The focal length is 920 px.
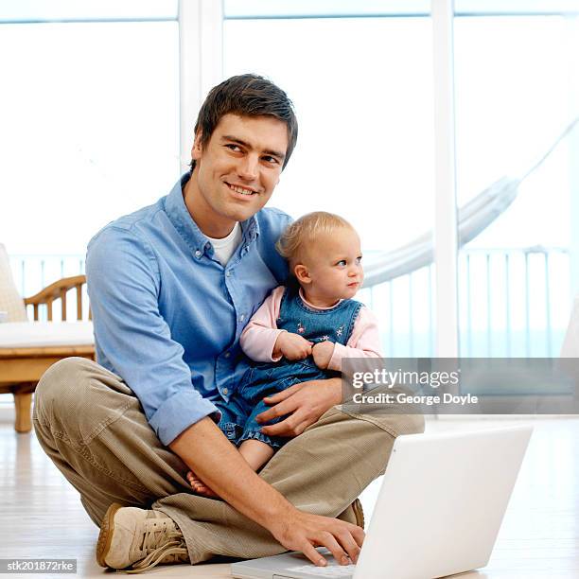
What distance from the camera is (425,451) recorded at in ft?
3.73

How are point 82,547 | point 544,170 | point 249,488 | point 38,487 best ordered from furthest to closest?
point 544,170, point 38,487, point 82,547, point 249,488

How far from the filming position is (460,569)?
133cm

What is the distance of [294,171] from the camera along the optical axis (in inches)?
165

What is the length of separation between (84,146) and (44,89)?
38cm

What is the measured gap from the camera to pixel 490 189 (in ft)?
12.8

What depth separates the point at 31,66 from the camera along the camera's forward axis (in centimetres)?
465

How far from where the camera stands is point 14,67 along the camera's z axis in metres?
4.67

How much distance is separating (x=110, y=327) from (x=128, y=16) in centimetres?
320

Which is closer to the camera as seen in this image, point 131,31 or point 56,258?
point 131,31

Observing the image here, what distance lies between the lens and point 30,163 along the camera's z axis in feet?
16.1

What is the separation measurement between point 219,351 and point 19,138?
12.1ft

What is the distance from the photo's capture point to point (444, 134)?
12.7 feet

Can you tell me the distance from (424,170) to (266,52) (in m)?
0.89

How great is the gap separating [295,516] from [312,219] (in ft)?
1.83

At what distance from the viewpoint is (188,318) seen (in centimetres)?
151

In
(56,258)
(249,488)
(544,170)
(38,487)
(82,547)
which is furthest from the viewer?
(56,258)

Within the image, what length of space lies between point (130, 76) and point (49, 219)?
3.02 ft

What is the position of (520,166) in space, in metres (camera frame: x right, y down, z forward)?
(0.98, -0.52, 3.90)

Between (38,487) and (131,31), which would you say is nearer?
(38,487)

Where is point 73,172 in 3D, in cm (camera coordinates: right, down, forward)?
(-112, -61, 478)

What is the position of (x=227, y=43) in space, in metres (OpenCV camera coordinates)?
(-0.27, -1.08, 4.07)

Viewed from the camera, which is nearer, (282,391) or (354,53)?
(282,391)
